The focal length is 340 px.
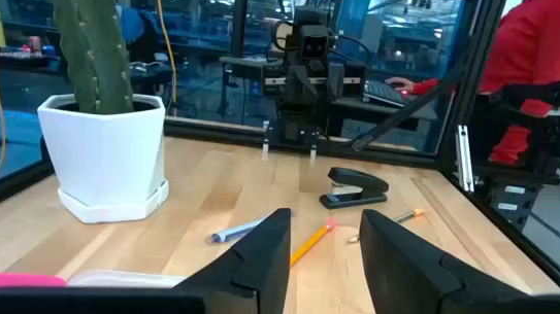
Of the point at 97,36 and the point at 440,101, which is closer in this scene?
the point at 97,36

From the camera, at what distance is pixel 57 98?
1.393 feet

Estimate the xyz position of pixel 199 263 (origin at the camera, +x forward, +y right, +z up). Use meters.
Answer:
(0.363, -0.087, -0.115)

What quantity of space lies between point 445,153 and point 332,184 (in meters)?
0.323

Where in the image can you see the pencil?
(313, 243)

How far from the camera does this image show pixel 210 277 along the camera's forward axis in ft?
0.206

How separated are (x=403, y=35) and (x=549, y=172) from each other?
2.858m

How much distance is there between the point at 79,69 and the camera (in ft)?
1.289

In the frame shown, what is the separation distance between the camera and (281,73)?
0.568 metres

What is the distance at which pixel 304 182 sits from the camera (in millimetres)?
610

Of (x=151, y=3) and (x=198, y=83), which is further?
(x=198, y=83)

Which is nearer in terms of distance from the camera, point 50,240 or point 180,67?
point 50,240

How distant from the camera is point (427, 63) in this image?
333.5cm

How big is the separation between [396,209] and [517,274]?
189 millimetres

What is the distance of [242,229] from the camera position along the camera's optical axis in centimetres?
42.4

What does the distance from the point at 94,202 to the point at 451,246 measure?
0.469 meters

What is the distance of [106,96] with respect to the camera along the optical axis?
0.397 meters

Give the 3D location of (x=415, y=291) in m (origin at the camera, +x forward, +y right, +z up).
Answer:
(0.064, 0.027, -0.027)
